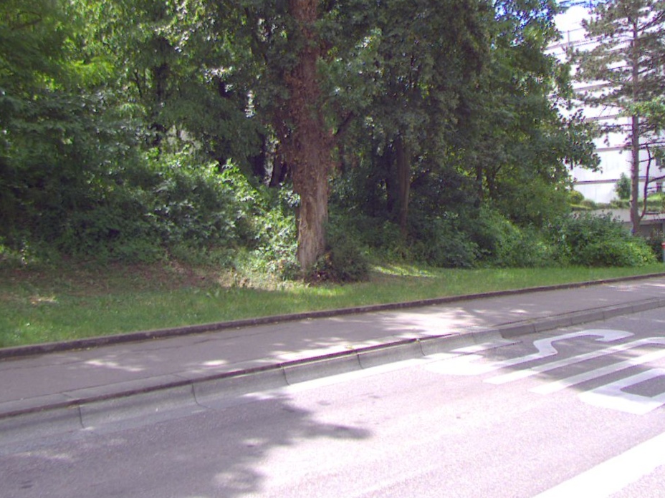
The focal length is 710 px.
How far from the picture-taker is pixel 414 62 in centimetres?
1334

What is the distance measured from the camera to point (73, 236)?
12.9 meters

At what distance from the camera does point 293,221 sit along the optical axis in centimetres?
1503

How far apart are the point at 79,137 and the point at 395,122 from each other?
19.4 ft

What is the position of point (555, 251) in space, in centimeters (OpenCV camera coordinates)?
(666, 5, 2213)

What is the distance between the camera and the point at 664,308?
11989mm

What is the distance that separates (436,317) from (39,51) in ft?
30.4

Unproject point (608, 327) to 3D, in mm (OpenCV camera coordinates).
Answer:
(3613, 983, 9813)

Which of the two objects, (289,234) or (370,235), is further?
(370,235)

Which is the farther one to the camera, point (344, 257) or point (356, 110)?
point (344, 257)

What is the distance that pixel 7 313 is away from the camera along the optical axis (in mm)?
8692

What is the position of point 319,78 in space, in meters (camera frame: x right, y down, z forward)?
(-0.25, -3.11, 13.32)

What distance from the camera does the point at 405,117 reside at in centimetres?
1325

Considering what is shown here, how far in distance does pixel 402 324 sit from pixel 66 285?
5.66 metres

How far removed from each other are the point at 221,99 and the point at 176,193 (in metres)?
8.94

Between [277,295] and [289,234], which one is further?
[289,234]

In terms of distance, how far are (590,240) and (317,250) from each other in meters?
11.5

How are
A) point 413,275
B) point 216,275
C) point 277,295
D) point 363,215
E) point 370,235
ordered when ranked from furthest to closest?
point 363,215
point 370,235
point 413,275
point 216,275
point 277,295

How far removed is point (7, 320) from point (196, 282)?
15.6 ft

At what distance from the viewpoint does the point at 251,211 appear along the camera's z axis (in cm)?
1669

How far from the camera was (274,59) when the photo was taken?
1293cm

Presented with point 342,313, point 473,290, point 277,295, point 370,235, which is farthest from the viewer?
point 370,235

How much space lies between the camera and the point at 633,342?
28.5 ft
